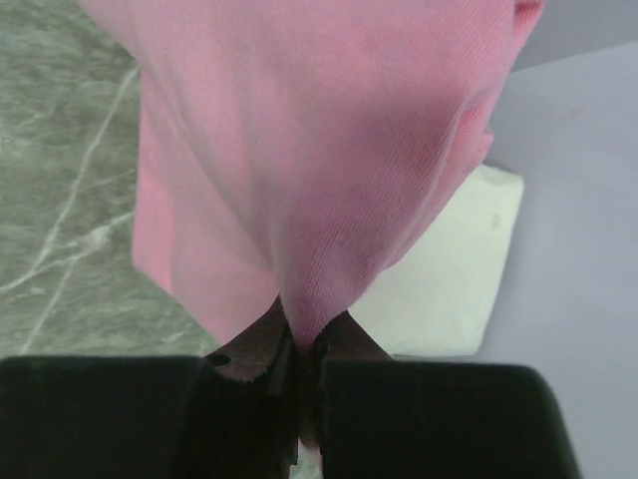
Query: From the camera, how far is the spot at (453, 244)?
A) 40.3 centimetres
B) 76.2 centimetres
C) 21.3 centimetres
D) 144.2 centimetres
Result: A) 40.3 centimetres
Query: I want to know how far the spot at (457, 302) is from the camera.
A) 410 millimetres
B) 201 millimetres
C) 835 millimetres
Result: A) 410 millimetres
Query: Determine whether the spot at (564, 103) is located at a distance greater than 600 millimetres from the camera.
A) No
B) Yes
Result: A) No
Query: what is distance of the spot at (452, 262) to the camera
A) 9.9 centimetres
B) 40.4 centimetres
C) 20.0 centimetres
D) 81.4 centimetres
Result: B) 40.4 centimetres
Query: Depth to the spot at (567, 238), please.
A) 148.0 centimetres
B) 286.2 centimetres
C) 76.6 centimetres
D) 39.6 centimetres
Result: D) 39.6 centimetres
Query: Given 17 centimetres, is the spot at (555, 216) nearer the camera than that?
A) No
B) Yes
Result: A) No
